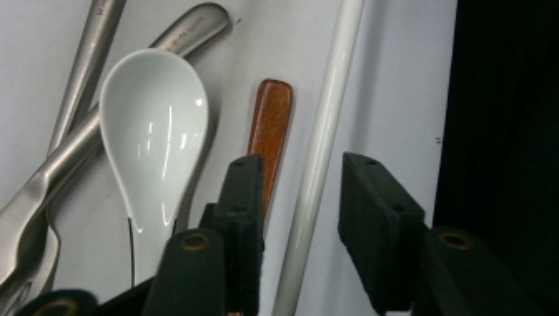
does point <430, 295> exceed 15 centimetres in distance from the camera No
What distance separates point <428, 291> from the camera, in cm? 6.8 centimetres
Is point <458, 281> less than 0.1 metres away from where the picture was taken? Yes
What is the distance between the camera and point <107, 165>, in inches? 6.2 inches
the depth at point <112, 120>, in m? 0.141 metres
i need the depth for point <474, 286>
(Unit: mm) 58 millimetres
